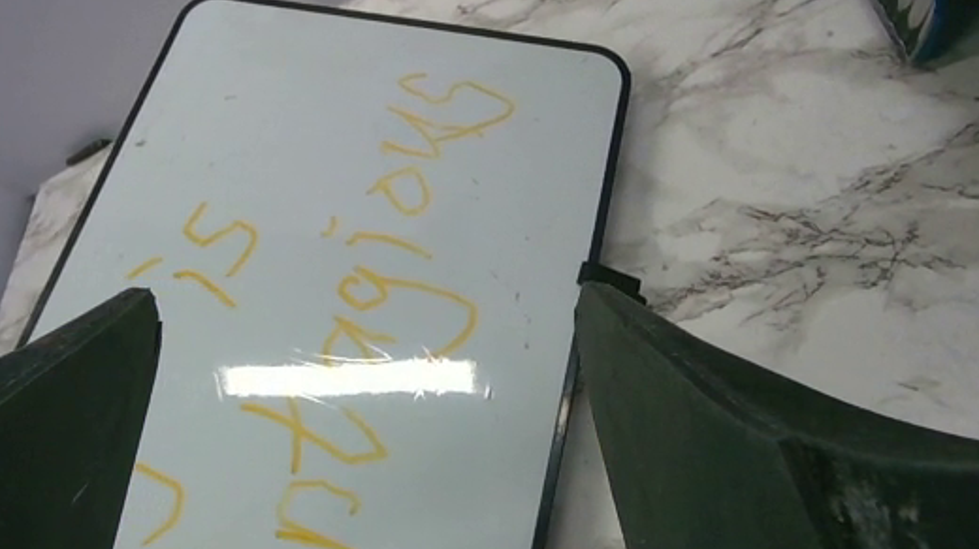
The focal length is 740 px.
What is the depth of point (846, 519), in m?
0.07
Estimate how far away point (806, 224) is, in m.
0.36
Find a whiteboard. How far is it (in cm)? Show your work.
Pixel: (356, 202)
Opposite edges: (40, 305), (569, 380)
Size in the image = √((569 - 40)² + (380 - 305)²) = 534 px
True size ≈ 29.5 cm
Depth = focal length · true size / size in the image = 740 · 29.5 / 534 = 40.9 cm
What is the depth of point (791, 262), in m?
0.36
